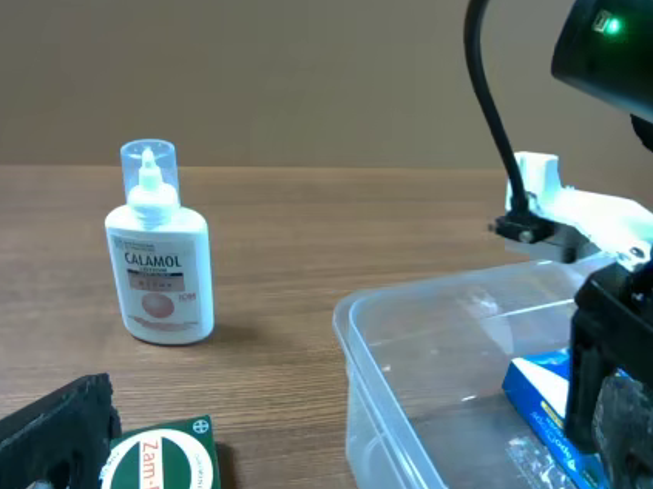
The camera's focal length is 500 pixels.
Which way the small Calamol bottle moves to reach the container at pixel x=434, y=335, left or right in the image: right.
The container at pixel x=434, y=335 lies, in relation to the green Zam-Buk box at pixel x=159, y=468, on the right side of it in the image.
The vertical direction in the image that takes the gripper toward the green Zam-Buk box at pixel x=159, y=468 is down.
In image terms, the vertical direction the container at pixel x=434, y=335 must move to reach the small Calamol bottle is up.
